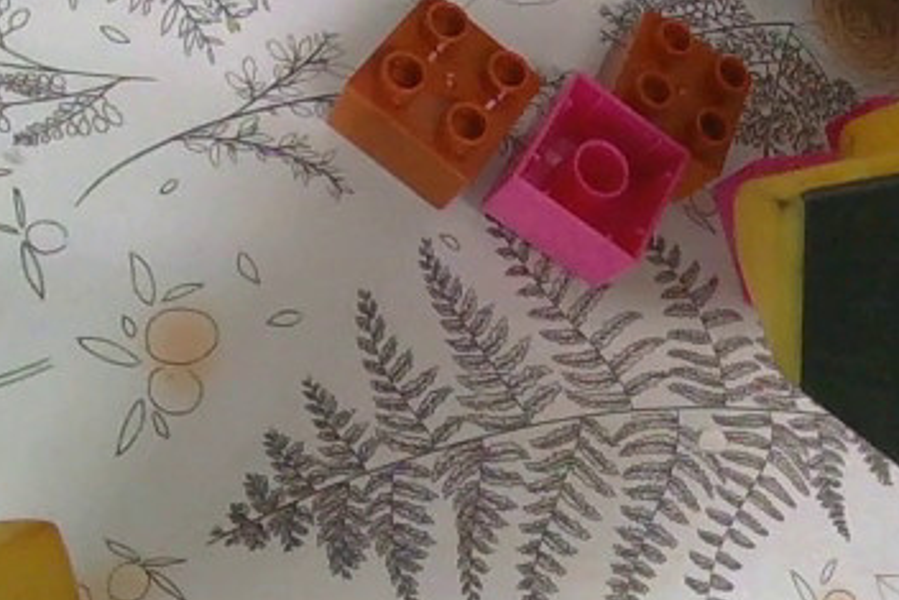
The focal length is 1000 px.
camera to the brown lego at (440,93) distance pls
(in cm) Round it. 20 cm
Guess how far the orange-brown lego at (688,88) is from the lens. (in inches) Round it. 9 in
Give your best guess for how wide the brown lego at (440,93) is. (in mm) 31 mm
